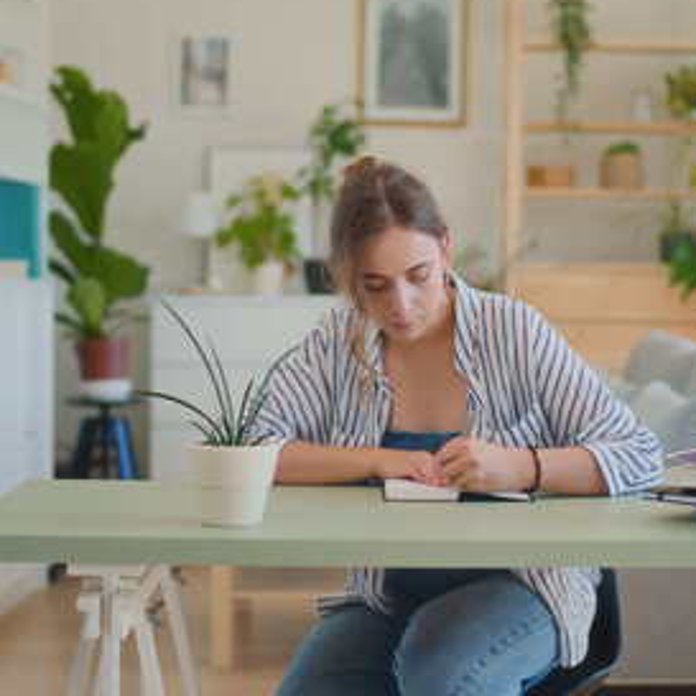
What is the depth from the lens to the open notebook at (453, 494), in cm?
186.2
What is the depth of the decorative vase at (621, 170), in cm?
571.1
